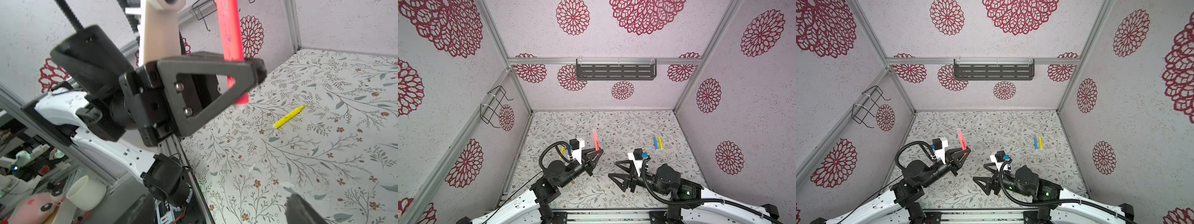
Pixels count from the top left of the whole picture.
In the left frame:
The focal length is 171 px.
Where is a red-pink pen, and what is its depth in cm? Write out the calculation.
Location: (227, 24)
Edge pixels: (217, 10), (237, 8)
Apparent span = √((237 - 217)² + (10 - 8)²) = 20 px
Actual span ≈ 1.4 cm
Distance from the camera = focal length × actual span / apparent span = 171 × 1.4 / 20 = 12.0 cm
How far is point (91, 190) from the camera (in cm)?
60.2
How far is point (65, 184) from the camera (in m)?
0.82
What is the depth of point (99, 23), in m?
0.53
